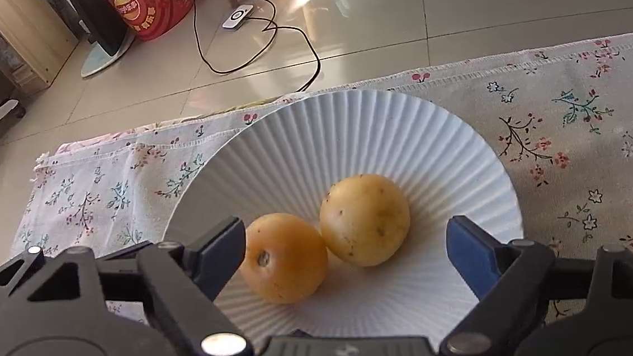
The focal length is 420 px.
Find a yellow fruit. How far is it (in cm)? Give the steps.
Location: (365, 216)
Edge pixels: (365, 174), (365, 266)
Size in the image = 266 − 174 = 92 px
True size ≈ 4.9 cm
Distance = focal length × true size / size in the image = 420 × 4.9 / 92 = 22.4 cm
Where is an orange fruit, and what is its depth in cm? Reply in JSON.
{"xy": [285, 264], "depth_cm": 20.4}
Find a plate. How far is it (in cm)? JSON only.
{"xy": [282, 165], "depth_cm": 27.0}
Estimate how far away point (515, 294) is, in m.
0.07
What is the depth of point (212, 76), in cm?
99.6
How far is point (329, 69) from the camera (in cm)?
86.2
